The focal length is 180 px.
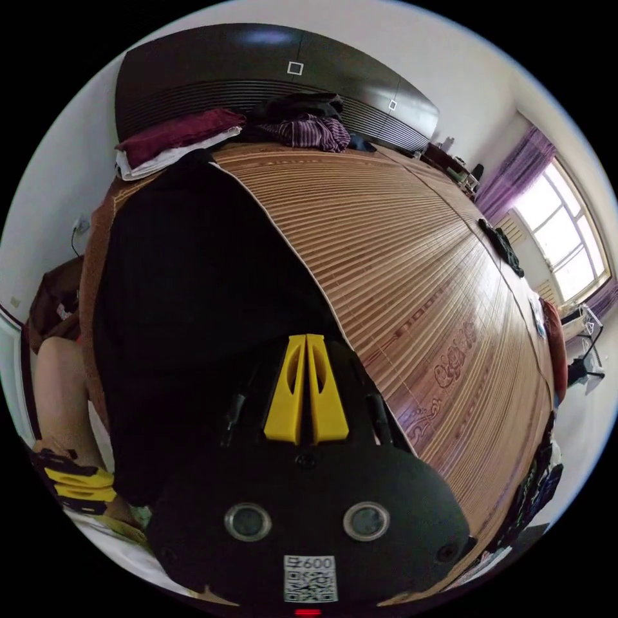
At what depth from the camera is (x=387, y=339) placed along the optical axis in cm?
26.4

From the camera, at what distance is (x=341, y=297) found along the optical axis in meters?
0.273

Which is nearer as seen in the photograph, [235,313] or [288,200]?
[235,313]

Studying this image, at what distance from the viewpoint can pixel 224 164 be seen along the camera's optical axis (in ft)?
1.147

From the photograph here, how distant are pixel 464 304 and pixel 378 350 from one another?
316 millimetres

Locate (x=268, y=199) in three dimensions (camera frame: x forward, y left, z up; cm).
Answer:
(32.2, 7.6, 23.8)

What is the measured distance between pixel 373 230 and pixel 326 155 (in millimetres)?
397

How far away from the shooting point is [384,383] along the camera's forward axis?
235 millimetres

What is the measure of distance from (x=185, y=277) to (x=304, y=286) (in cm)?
15.6

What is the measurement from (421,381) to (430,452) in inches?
4.93

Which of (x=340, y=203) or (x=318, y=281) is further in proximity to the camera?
(x=340, y=203)

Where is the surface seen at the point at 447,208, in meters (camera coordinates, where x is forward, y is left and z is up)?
(0.600, -0.664, 0.506)

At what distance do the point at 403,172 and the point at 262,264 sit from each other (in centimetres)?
90.7

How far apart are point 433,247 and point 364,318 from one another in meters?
0.353

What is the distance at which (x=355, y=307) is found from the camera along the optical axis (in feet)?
0.892

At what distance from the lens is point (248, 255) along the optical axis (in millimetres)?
227

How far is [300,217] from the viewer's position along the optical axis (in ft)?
1.052

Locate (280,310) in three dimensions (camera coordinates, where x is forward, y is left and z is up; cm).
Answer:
(21.5, 2.9, 0.8)

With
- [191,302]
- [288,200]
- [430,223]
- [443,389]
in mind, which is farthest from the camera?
[430,223]

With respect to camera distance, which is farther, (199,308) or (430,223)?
(430,223)

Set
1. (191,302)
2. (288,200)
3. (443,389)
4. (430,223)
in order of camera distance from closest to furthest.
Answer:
(191,302)
(443,389)
(288,200)
(430,223)

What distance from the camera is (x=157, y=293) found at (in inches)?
7.16

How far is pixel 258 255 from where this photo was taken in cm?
22.9
